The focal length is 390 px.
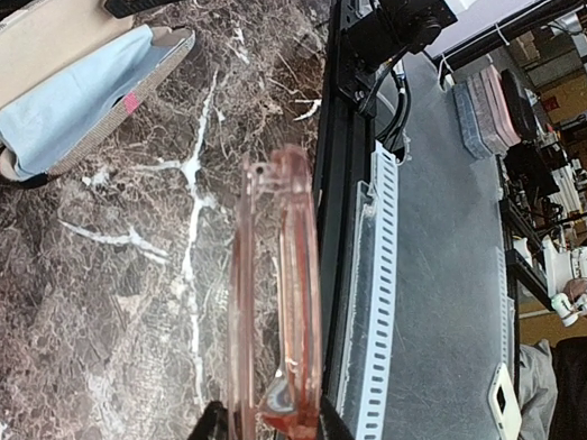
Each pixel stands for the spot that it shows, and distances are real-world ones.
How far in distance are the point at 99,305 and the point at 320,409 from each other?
16.3 cm

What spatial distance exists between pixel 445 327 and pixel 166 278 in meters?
0.351

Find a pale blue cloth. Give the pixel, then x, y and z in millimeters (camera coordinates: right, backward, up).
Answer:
(80,95), at (-129, -202, 76)

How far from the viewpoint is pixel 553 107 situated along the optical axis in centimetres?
474.4

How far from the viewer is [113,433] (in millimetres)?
179

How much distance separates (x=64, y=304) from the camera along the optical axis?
0.183m

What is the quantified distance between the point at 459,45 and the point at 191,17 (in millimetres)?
563

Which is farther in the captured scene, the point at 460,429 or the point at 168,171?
the point at 460,429

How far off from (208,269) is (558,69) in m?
6.370

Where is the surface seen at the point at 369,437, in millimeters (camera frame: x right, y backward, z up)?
(72, -309, -196)

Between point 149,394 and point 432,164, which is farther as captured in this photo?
point 432,164

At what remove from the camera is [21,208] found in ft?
0.586

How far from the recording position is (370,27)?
413 millimetres

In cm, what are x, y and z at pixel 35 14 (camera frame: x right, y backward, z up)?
(-14.5, -16.3, 11.8)

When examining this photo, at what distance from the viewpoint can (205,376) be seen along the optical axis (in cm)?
22.9

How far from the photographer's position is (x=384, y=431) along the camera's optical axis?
12.65 inches

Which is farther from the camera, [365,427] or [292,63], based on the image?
[292,63]

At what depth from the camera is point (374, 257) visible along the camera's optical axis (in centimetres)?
37.3
